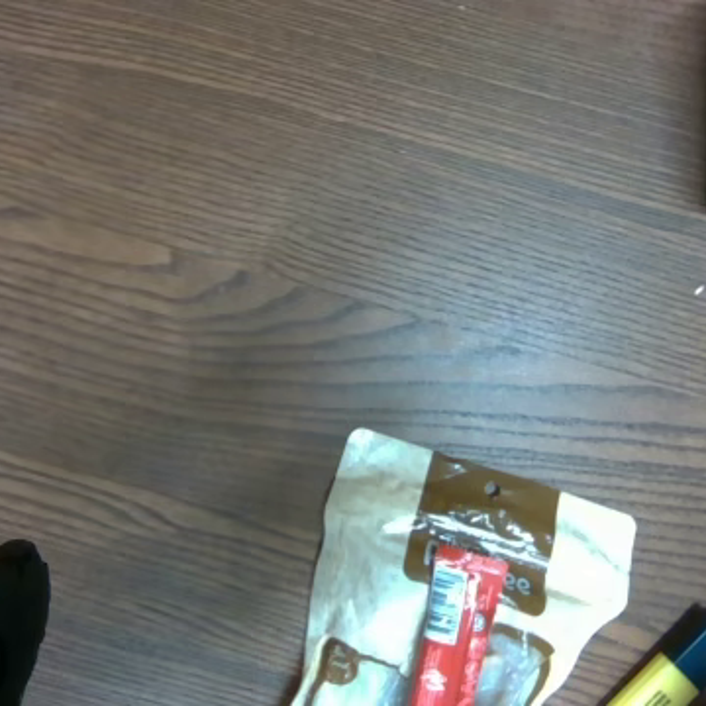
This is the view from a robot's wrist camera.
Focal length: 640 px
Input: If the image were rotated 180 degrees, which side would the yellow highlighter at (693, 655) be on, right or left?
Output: left
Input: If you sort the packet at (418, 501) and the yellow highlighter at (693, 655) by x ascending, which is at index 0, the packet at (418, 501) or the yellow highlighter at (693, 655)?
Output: the packet
